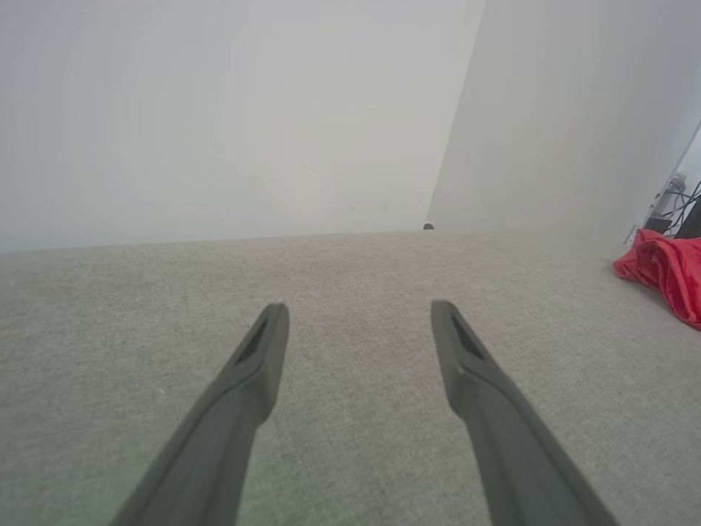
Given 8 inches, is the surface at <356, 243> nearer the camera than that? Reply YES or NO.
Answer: NO.
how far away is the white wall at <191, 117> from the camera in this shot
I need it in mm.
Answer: 424
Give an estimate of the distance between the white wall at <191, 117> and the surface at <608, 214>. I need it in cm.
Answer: 108.7
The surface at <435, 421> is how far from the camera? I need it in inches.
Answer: 6.3
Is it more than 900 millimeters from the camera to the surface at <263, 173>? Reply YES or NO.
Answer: NO.
